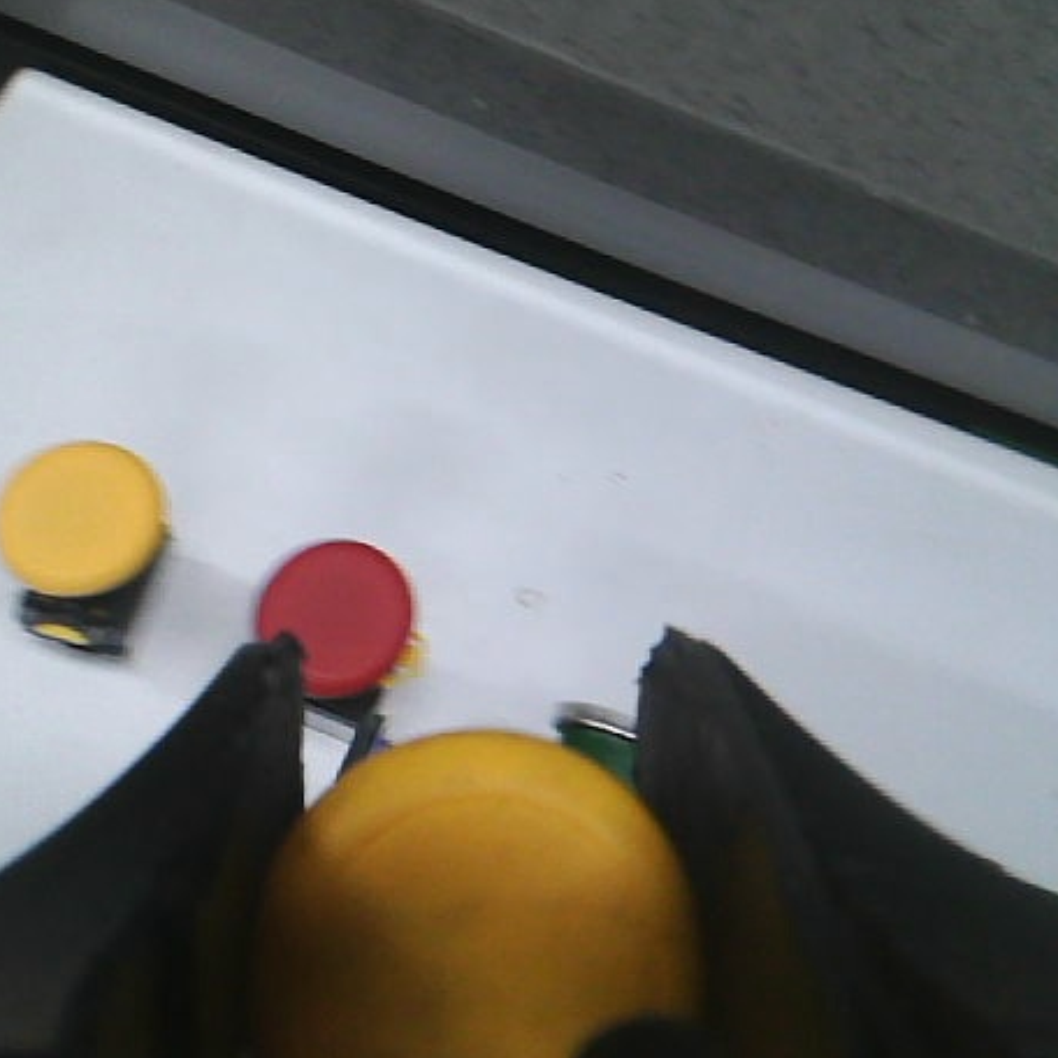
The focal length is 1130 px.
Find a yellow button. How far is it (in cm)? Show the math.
Location: (80, 516)
Edges: (73, 445), (88, 595)
Size in pixels = √((88 − 73)² + (595 − 445)²) = 151 px
Actual size ≈ 3.6 cm
Distance = focal length × actual size ÷ size in pixels = 1130 × 3.6 ÷ 151 = 26.9 cm
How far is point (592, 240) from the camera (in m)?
0.40
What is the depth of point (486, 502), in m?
0.37
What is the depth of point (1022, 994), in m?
0.06
